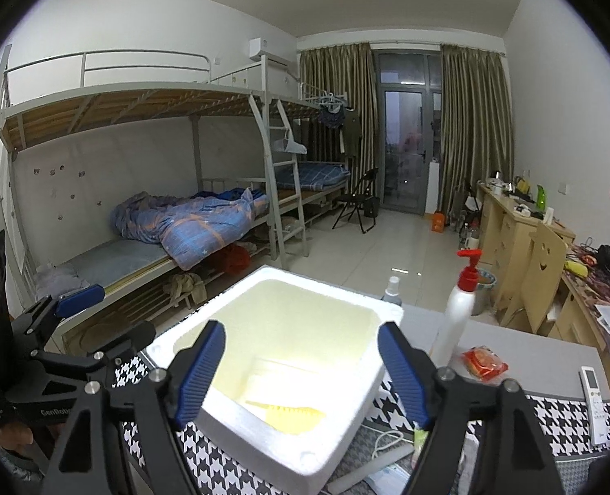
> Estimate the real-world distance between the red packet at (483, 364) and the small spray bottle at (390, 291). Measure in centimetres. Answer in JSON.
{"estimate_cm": 20.2}
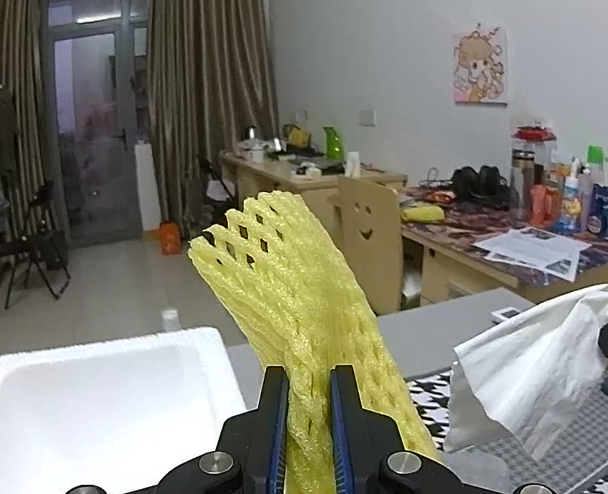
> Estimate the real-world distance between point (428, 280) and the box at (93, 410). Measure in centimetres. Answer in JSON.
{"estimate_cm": 98.4}
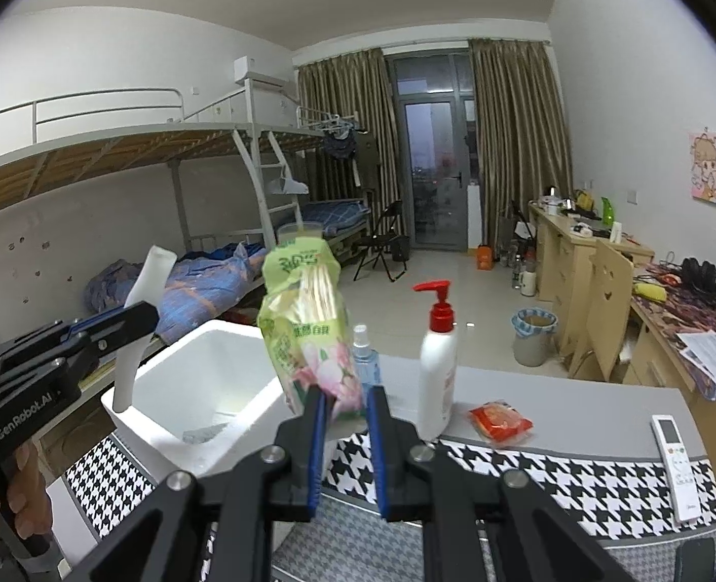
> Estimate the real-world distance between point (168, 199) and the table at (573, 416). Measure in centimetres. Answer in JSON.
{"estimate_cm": 283.0}
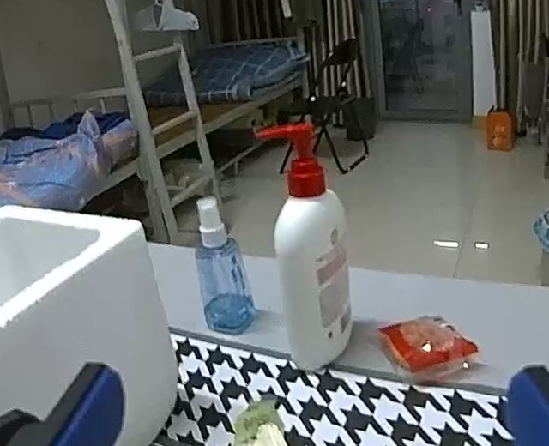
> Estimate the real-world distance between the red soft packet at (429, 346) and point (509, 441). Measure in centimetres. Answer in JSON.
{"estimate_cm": 10.0}
